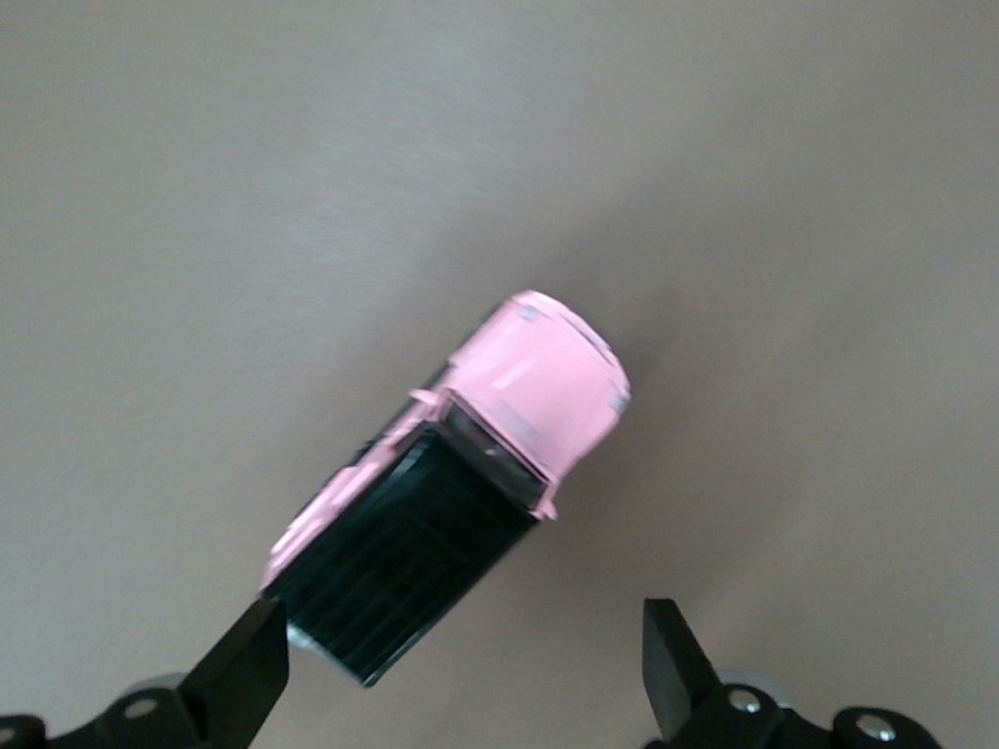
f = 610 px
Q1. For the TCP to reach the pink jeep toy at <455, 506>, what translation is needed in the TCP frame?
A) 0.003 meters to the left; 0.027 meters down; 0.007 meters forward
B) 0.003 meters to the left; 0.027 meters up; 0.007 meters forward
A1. B

